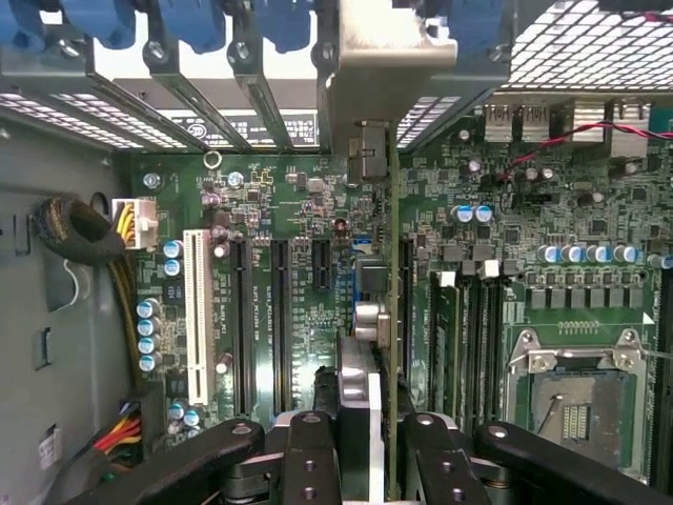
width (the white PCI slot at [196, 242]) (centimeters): 1.2
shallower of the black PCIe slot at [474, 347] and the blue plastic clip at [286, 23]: blue plastic clip
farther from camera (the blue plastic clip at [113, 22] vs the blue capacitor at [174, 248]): blue capacitor
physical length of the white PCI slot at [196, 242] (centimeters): 8.5
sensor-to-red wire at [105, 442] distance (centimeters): 17.3
